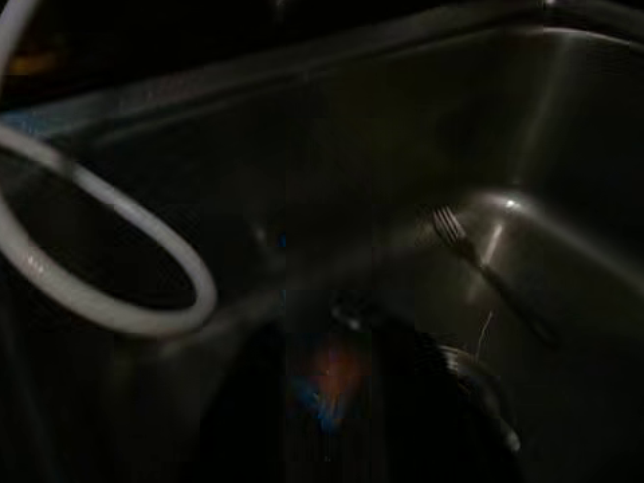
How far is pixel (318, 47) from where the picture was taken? 0.385 m
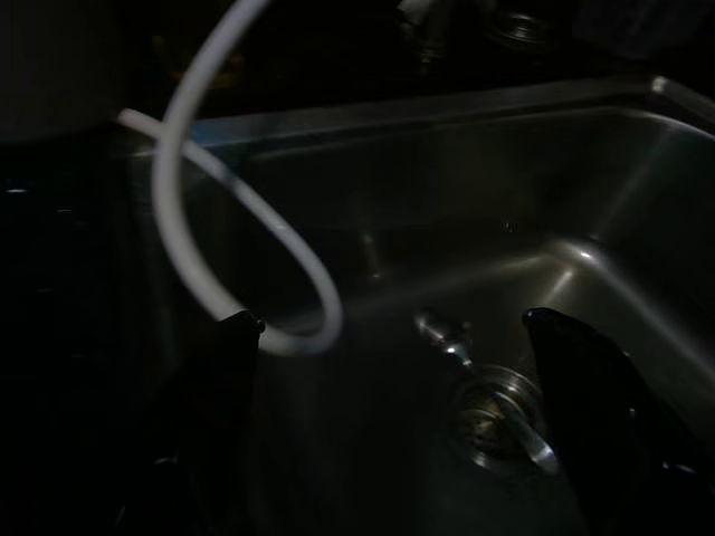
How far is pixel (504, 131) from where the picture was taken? 0.386 m
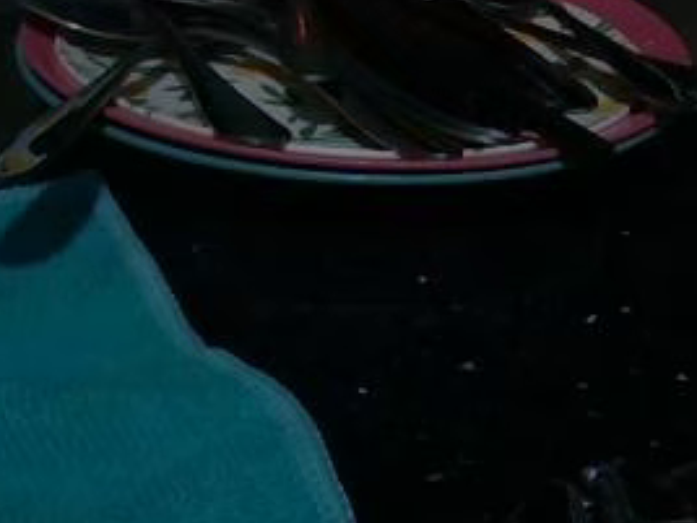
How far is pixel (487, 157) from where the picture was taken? 0.272 m
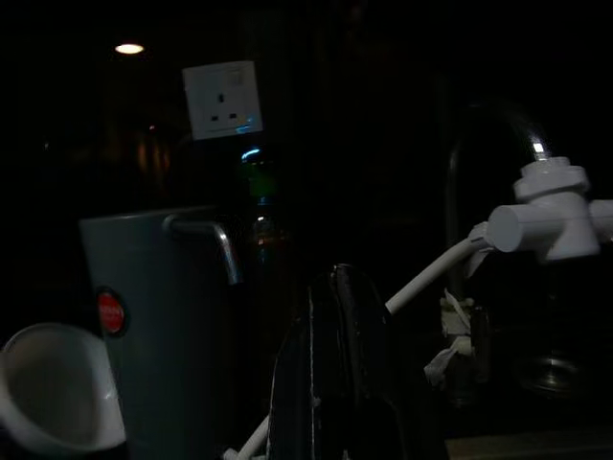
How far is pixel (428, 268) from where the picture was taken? 0.283 m
